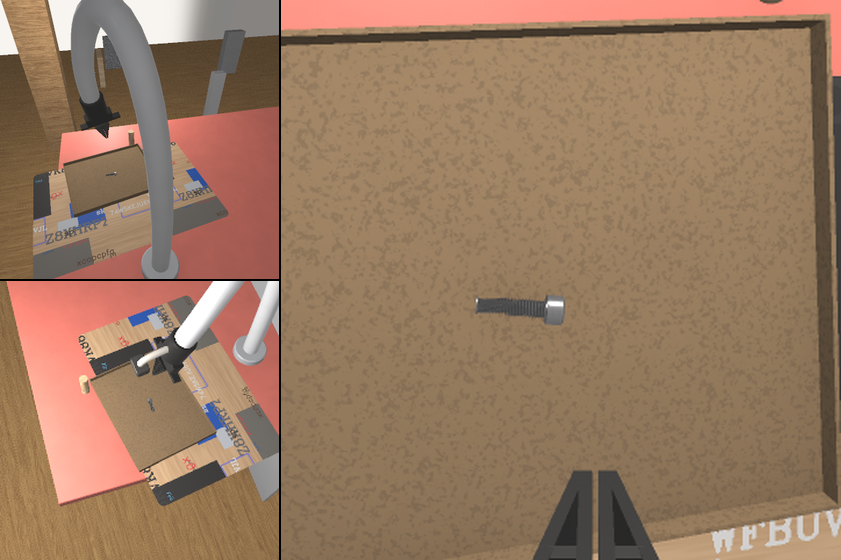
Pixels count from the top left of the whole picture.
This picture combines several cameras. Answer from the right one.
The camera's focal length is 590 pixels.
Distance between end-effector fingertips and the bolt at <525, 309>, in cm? Right now, the bolt at <525, 309> is 16.1 centimeters from the gripper tips.
